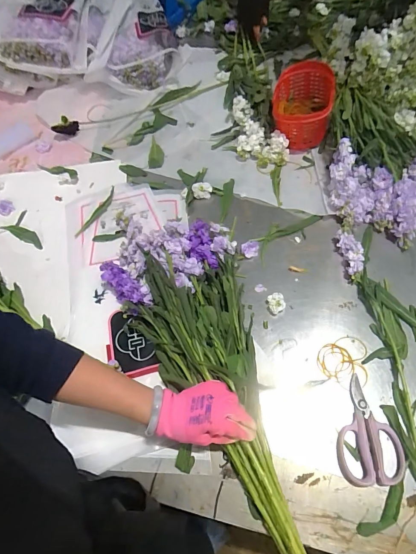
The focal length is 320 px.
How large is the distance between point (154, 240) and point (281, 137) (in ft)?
1.269

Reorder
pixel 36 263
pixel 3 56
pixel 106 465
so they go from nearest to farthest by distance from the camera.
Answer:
pixel 106 465 < pixel 36 263 < pixel 3 56

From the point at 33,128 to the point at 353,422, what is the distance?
3.234 feet

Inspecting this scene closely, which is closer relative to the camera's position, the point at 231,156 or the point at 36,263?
the point at 36,263

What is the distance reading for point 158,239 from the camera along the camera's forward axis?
0.611 metres

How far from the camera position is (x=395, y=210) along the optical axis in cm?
60.7

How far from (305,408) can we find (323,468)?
0.292ft

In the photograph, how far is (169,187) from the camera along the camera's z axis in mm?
748

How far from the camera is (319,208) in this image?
26.00 inches

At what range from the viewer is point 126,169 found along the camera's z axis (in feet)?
2.616

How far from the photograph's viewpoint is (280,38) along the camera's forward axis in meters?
0.942

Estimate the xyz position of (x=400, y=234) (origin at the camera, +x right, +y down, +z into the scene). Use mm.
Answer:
(375, -81, 596)

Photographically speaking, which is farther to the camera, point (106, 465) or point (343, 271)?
point (343, 271)

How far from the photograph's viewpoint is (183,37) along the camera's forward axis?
0.986m

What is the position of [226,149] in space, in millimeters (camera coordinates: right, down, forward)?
(50, -299, 801)

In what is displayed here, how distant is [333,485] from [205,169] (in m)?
0.662

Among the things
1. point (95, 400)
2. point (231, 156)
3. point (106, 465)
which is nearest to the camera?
point (95, 400)

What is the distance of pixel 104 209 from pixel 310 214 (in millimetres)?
434

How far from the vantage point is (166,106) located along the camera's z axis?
87.5cm

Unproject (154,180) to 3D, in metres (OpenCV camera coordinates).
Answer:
(-0.117, -0.214, 0.773)

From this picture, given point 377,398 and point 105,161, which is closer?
point 377,398

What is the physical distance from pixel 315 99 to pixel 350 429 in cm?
74.6

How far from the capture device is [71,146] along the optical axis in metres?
0.845
